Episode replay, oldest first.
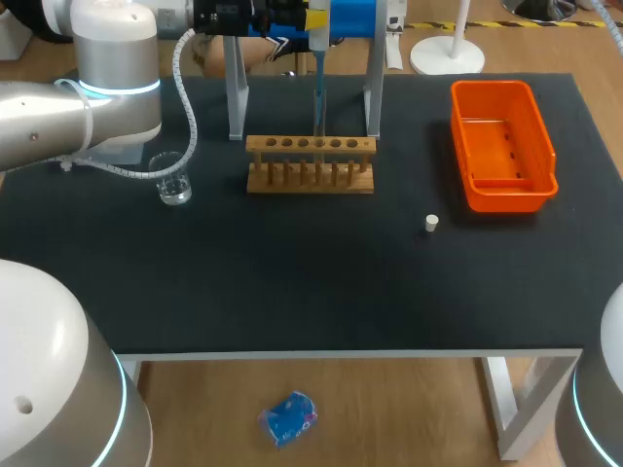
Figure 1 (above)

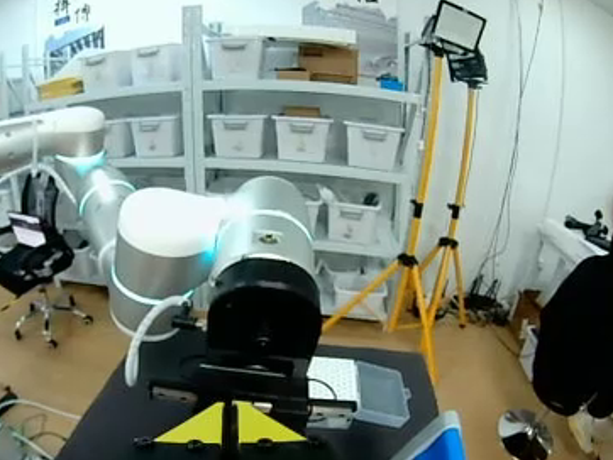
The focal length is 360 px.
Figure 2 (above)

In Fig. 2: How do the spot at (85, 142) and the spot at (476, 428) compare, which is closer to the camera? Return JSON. {"answer": "spot at (85, 142)"}
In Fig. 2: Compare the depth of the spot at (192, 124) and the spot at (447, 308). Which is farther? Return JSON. {"answer": "spot at (447, 308)"}
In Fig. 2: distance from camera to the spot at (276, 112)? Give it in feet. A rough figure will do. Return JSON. {"answer_ft": 7}
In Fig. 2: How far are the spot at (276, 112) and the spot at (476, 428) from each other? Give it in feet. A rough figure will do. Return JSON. {"answer_ft": 7}
